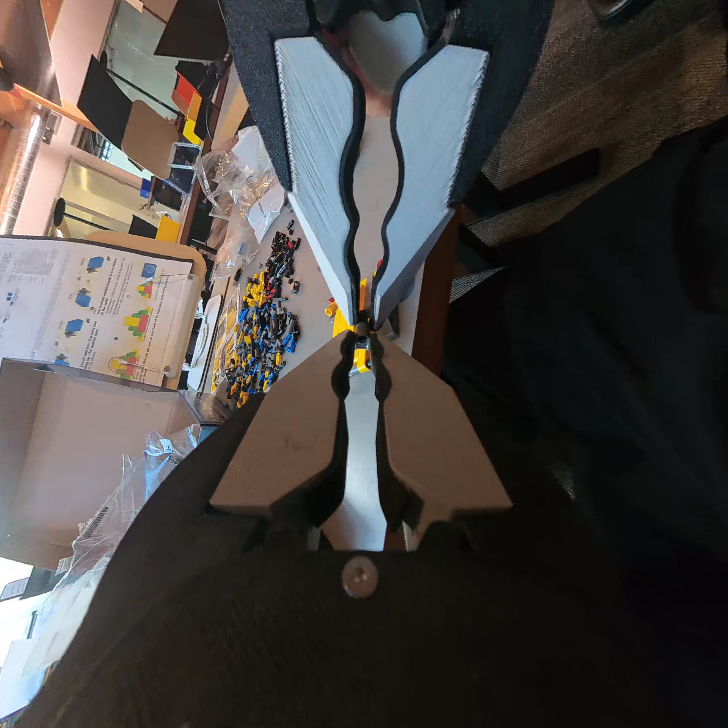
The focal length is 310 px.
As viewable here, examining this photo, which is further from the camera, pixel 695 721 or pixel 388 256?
pixel 695 721

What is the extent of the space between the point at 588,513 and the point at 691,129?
2.848 feet

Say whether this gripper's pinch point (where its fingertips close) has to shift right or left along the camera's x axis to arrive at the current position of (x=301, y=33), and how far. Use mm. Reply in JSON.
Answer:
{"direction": "left", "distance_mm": 18}

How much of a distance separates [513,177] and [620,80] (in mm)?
291

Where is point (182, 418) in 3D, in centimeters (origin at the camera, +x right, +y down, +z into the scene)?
(-32.2, 9.7, 54.4)

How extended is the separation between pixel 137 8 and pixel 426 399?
8.284 meters

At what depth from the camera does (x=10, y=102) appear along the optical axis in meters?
4.929

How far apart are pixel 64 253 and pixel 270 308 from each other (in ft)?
1.696

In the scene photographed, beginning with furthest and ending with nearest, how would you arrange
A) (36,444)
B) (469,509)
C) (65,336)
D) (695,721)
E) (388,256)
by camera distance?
(65,336), (36,444), (695,721), (388,256), (469,509)

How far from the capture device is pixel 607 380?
0.200m

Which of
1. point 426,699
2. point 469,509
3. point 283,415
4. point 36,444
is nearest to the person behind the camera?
point 426,699

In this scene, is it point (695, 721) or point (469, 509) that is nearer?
point (469, 509)

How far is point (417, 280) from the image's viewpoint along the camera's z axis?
0.211m

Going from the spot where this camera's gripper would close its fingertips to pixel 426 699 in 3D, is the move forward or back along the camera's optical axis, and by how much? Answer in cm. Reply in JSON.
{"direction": "back", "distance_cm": 11.4}

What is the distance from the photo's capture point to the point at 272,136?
0.106 meters

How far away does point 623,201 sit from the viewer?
0.206m

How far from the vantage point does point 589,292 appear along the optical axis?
8.25 inches

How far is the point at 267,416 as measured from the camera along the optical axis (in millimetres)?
86

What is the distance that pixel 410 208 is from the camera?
11.2cm

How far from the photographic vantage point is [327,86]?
0.096 metres

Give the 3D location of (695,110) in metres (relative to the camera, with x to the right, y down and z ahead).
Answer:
(0.703, -0.539, 0.648)

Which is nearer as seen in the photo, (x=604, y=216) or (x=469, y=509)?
(x=469, y=509)

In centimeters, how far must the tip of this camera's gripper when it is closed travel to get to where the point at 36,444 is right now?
69.3

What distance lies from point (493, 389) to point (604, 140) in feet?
2.930

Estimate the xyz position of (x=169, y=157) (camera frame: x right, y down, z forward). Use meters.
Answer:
(-1.120, -1.192, 1.760)

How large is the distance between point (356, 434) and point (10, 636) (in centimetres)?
605.2

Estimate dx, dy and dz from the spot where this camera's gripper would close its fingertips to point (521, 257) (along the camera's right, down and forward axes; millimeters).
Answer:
(137, -78, 114)
